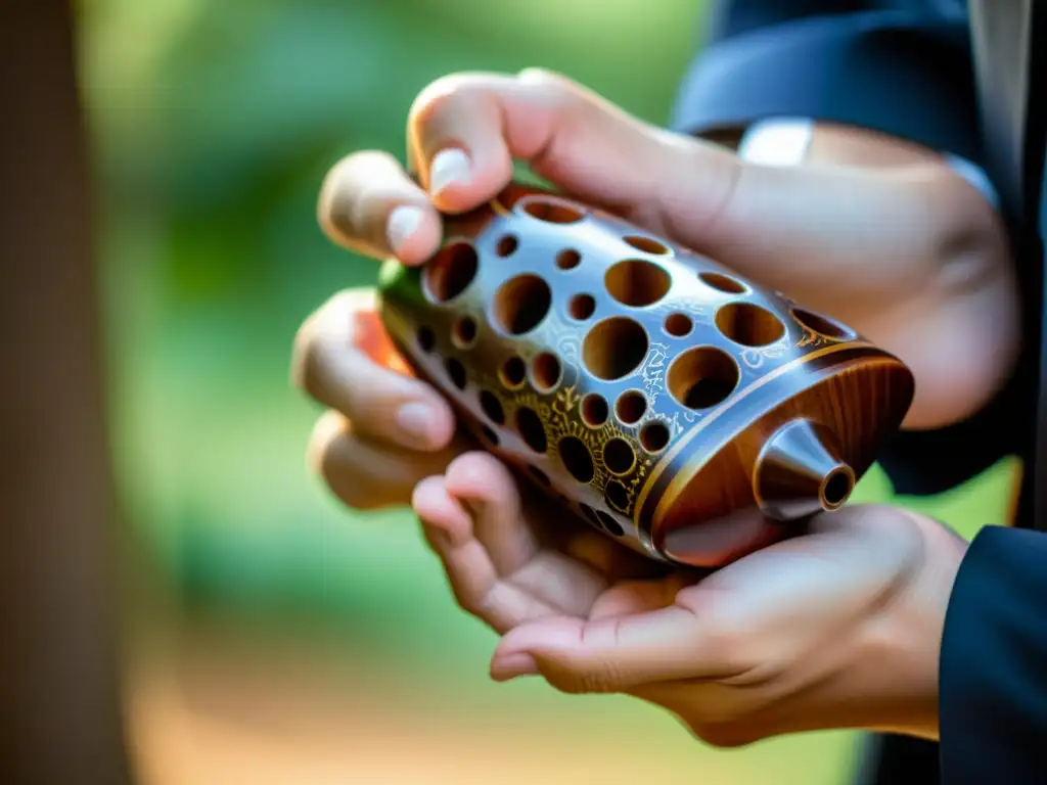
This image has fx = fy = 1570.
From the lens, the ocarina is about 38.5 centimetres away.
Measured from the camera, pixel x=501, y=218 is 42.9 centimetres away.
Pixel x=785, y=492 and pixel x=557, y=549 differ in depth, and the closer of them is pixel x=785, y=492.
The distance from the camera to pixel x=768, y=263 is 49.0 centimetres.
